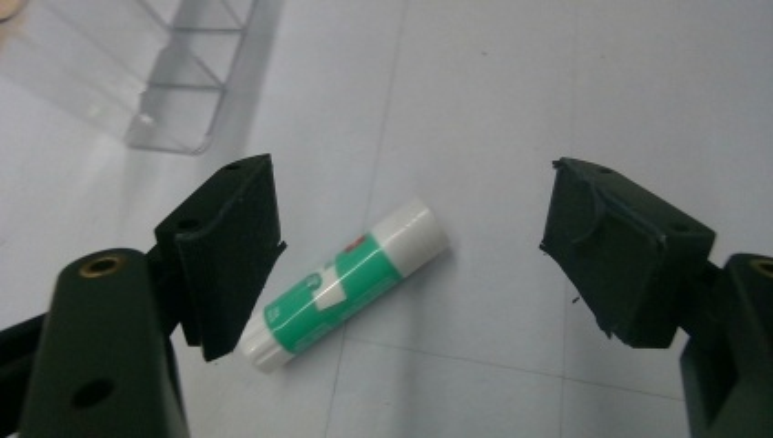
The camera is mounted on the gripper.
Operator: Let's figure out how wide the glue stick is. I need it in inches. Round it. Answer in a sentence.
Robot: To grasp the glue stick, the gripper must open about 1 inch.
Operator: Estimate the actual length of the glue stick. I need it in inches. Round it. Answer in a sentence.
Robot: Along its longest axis, the glue stick measures 4 inches.
